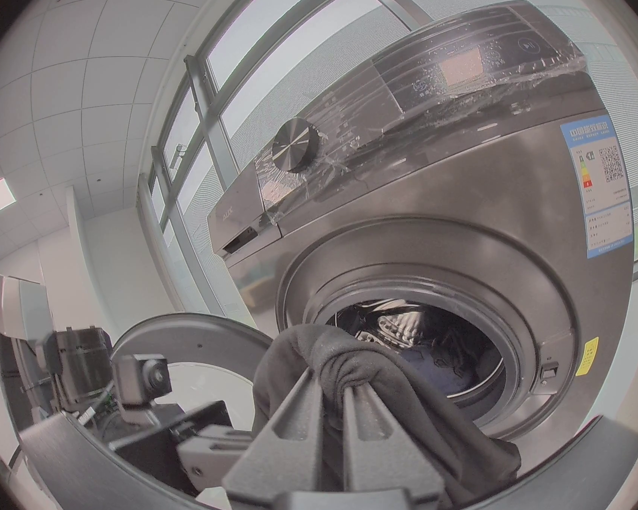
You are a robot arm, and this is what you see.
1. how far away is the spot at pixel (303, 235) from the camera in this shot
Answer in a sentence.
The spot at pixel (303, 235) is at a depth of 236 mm.
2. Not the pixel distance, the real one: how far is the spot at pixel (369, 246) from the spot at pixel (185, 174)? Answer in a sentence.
The distance separating the spot at pixel (369, 246) and the spot at pixel (185, 174) is roughly 2515 mm.
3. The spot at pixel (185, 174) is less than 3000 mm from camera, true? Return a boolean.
true
